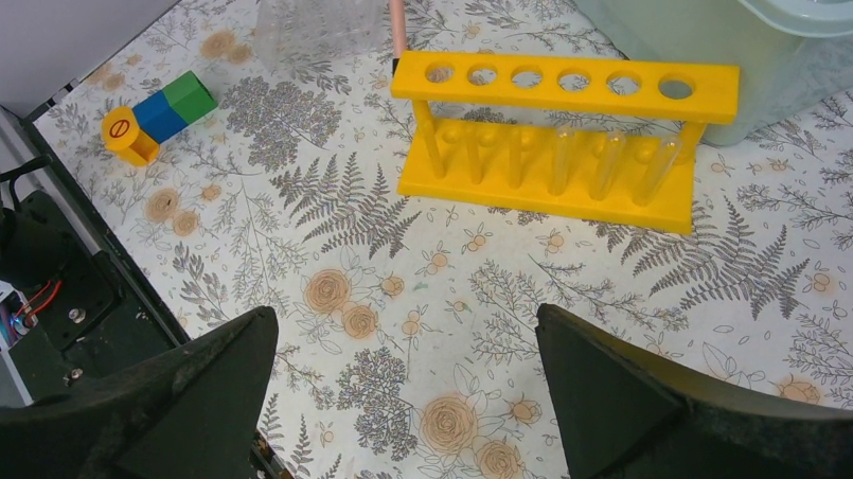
[request] What is the lateral distance, with direction, from the gripper tips to the green block?
Options: left: 22.9 centimetres | right: 22.9 centimetres
[reply] left: 22.9 centimetres
[request] Can you tell how far the green block is from the camera?
Options: 48.6 centimetres | 34.5 centimetres | 24.6 centimetres
[reply] 48.6 centimetres
